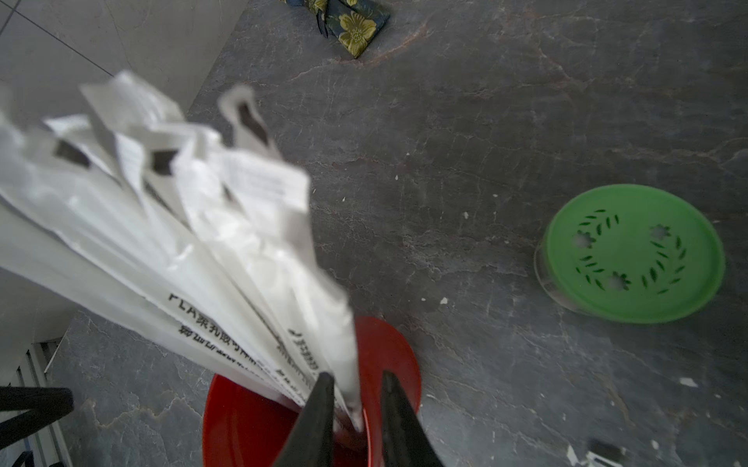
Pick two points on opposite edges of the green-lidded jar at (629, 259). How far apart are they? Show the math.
Actual span ~ 6.8 cm
Endpoints: (615, 321), (647, 186)
Span in pixels = sqrt((647 - 615)**2 + (321 - 186)**2) = 139 px
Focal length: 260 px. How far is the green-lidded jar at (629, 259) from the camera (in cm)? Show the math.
Depth = focal length * actual span / span in pixels = 260 * 6.8 / 139 = 12.7 cm
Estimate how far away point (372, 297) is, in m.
0.233
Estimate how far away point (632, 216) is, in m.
0.136
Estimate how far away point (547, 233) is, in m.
0.149
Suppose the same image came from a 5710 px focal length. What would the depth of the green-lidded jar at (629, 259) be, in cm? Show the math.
Depth = focal length * actual span / span in pixels = 5710 * 6.8 / 139 = 279.3 cm
